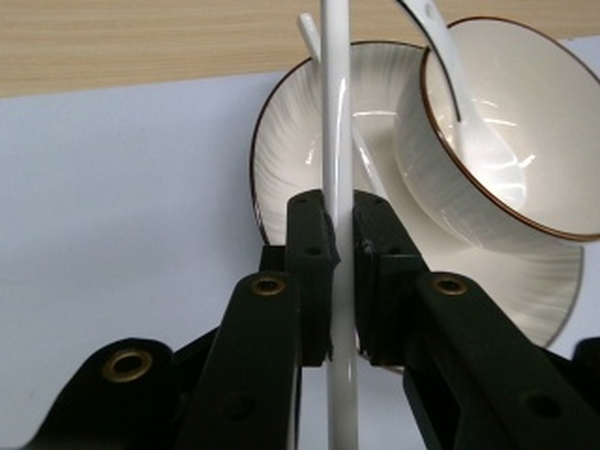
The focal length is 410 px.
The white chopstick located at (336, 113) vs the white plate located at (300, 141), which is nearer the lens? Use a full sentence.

Looking at the white chopstick located at (336, 113) and the white plate located at (300, 141), the camera sits closer to the white chopstick.

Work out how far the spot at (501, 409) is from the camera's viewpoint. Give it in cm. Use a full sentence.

The spot at (501, 409) lies at roughly 4.8 cm from the camera.

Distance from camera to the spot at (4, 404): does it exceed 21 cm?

No

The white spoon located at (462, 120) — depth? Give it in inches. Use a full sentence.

Looking through the camera, the white spoon located at (462, 120) is about 7.5 in away.

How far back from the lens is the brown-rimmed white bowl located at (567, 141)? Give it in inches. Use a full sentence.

The brown-rimmed white bowl located at (567, 141) is at a depth of 8.0 in.

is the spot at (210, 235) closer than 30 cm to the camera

Yes

